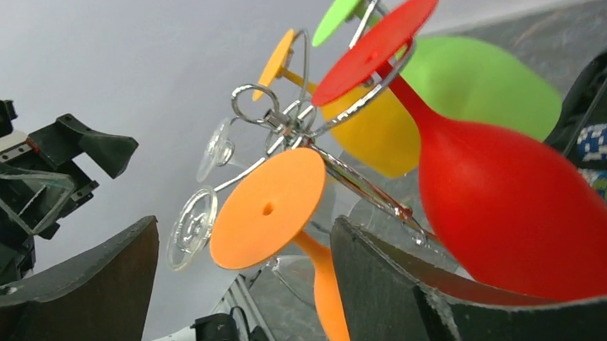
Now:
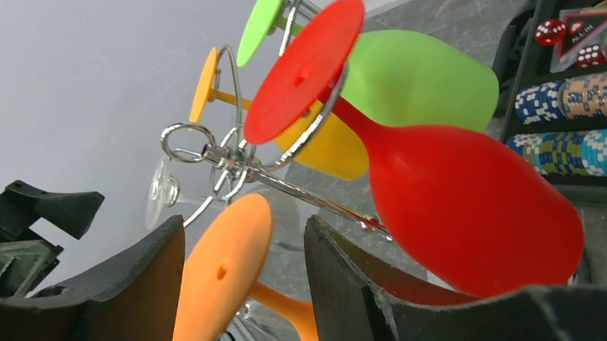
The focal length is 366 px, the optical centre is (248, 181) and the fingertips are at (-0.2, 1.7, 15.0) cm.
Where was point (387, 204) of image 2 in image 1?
[432, 192]
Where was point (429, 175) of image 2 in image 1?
[479, 170]
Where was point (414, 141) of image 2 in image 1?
[468, 134]
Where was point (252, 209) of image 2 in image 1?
[306, 160]
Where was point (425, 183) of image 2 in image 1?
[474, 177]
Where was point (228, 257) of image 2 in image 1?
[277, 198]
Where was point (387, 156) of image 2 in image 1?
[440, 143]
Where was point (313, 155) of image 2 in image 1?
[364, 146]
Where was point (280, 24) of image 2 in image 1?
[359, 13]
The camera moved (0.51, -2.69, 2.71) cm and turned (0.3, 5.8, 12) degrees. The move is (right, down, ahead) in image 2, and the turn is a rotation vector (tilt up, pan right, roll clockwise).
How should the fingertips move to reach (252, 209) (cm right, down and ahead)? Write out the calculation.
In image 1: (306, 160)
Lens distortion: small
With the camera's turn undone = (306, 160) rotated by (-0.3, -5.8, -12) degrees = (263, 154)
Parallax in y = 154 - 209 = -55 px
Pixels from centre = 154 - 181 = -27 px
Depth = (focal length · move down - pixels from centre · move ahead) / parallax = (366 · (-2.69) - (-27) · 2.71) / (-55) = (-984.54 - (-73.17)) / (-55) = -911.37 / (-55) = 16.6 cm
Right of the camera = (x - centre x) · depth / focal length = (252 - 248) · 16.6 / 366 = 0.2 cm
Down from the camera = (y - centre y) · depth / focal length = (209 - 181) · 16.6 / 366 = 1.3 cm
From the fingertips = (right, down, depth) - fingertips = (0.2, 1.3, 16.6) - (-0.2, 1.7, 15.0) = (0.4, -0.4, 1.6) cm
Between the fingers? maybe
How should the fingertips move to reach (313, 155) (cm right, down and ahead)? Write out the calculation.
In image 1: (364, 146)
Lens distortion: small
With the camera's turn undone = (364, 146) rotated by (-0.3, -5.8, -12) degrees = (315, 130)
Parallax in y = 130 - 155 = -25 px
Pixels from centre = 130 - 181 = -51 px
Depth = (focal length · move down - pixels from centre · move ahead) / parallax = (366 · (-2.69) - (-51) · 2.71) / (-25) = (-984.54 - (-138.21)) / (-25) = -846.33 / (-25) = 33.9 cm
Right of the camera = (x - centre x) · depth / focal length = (313 - 248) · 33.9 / 366 = 6.0 cm
Down from the camera = (y - centre y) · depth / focal length = (155 - 181) · 33.9 / 366 = -2.4 cm
From the fingertips = (right, down, depth) - fingertips = (6.0, -2.4, 33.9) - (-0.2, 1.7, 15.0) = (6.2, -4.1, 18.9) cm
Between the fingers? no
